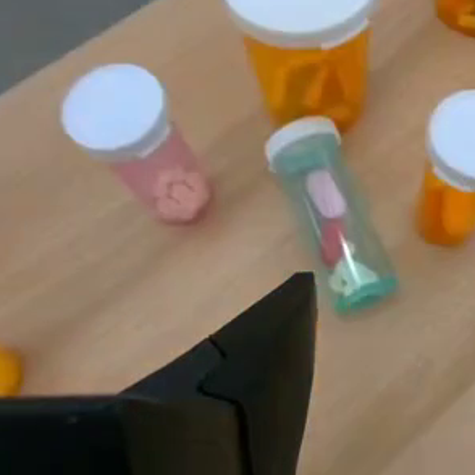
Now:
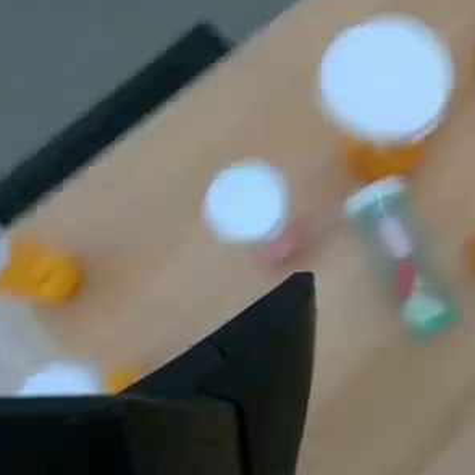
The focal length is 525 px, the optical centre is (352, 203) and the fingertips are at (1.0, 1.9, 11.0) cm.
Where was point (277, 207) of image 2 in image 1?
[155, 113]
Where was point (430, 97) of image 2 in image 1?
out of view
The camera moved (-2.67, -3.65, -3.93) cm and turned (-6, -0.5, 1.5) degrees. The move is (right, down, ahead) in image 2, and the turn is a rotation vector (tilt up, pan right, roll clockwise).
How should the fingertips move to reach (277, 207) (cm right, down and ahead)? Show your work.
Match in image 1: (155, 113)
Lens distortion: small
With the camera's turn undone = (155, 113) rotated by (6, 0.5, -1.5) degrees = (153, 61)
Disparity in y = 61 - 207 = -146 px
Pixels from centre = 61 - 203 = -142 px
Depth = (focal length * move down - pixels from centre * move ahead) / disparity = (525 * (-3.65) - (-142) * (-3.93)) / (-146) = (-1916.25 - 558.06) / (-146) = -2474.31 / (-146) = 16.9 cm
Right of the camera = (x - centre x) * depth / focal length = (277 - 352) * 16.9 / 525 = -2.4 cm
Down from the camera = (y - centre y) * depth / focal length = (207 - 203) * 16.9 / 525 = 0.1 cm
From the fingertips = (right, down, depth) - fingertips = (-2.4, 0.1, 16.9) - (1.0, 1.9, 11.0) = (-3.4, -1.8, 5.9) cm
Between the fingers? no
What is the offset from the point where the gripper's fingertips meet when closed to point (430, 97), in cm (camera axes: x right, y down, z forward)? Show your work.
Match in image 1: out of view, so can't triangulate
Depth by eye: about 17.2 cm
Right of the camera = (x - centre x) * depth / focal length = (430 - 352) * 17.2 / 525 = 2.6 cm
Down from the camera = (y - centre y) * depth / focal length = (97 - 203) * 17.2 / 525 = -3.5 cm
From the fingertips = (right, down, depth) - fingertips = (2.6, -3.5, 17.2) - (1.0, 1.9, 11.0) = (1.6, -5.4, 6.2) cm
Between the fingers? no
